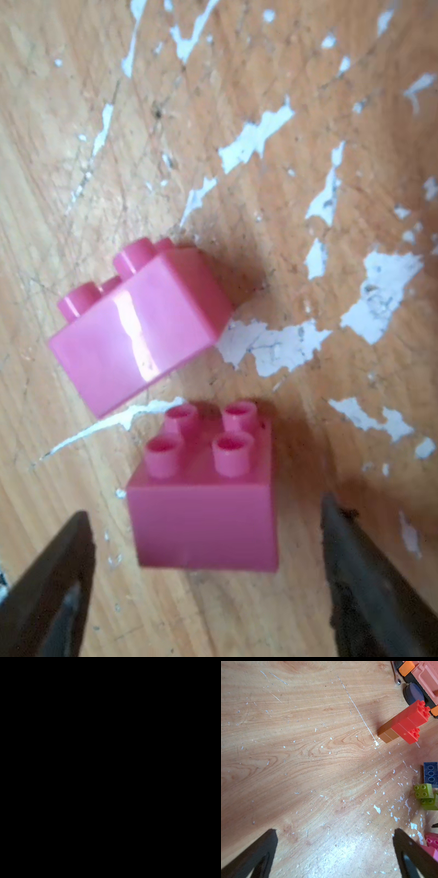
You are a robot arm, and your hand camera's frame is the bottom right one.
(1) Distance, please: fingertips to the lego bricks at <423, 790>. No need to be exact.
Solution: 29 cm
